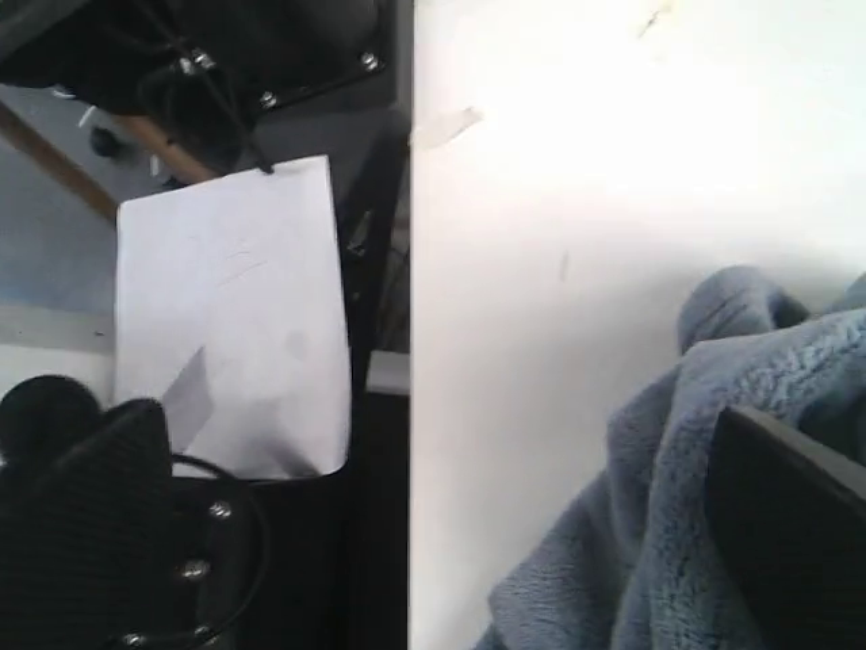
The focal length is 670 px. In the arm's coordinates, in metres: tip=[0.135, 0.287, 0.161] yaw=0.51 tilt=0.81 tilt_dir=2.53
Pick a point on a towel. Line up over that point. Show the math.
Towel: at (702, 475)
Going straight down, the gripper lands at: (607, 522)
Error right in the image ≈ 0.043 m
Error up in the image ≈ 0.003 m
Image right, in the arm's axes = (cos(yaw), sin(yaw)) = (cos(0.51), sin(0.51)) = (0.873, 0.488)
Image up, in the arm's axes = (-sin(yaw), cos(yaw)) = (-0.488, 0.873)
Move = error right × image right + error up × image up = 0.043 × (0.873, 0.488) + 0.003 × (-0.488, 0.873) = (0.036, 0.024) m
Goal = tip + move = (0.135, 0.287) + (0.036, 0.024) = (0.171, 0.311) m
Distance to move = √(0.036² + 0.024²) = 0.043 m
Lined up to begin with (within 0.02 m)? 0.043 ≥ 0.02, so no
